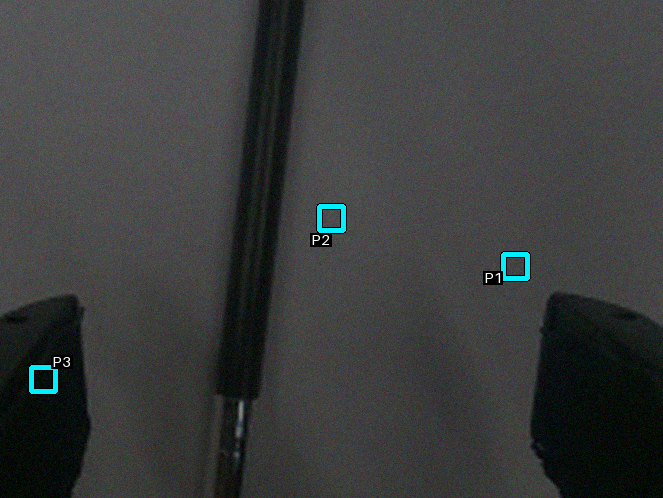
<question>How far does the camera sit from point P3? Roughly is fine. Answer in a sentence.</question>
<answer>Point P3 sits about 0.07 m away.</answer>
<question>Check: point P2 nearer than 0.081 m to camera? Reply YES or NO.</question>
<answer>NO.</answer>
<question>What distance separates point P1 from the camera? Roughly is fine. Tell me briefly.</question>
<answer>0.13 m.</answer>
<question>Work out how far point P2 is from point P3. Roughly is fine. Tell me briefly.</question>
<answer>roughly 0.06 m</answer>
